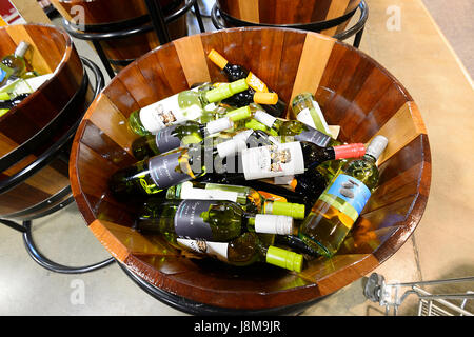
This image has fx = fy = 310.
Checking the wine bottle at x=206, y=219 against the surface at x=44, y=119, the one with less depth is the wine bottle at x=206, y=219.
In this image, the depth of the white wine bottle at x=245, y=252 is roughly 24.9 in.
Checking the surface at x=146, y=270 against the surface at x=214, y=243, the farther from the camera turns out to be the surface at x=214, y=243.
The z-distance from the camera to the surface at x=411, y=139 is 23.9 in.
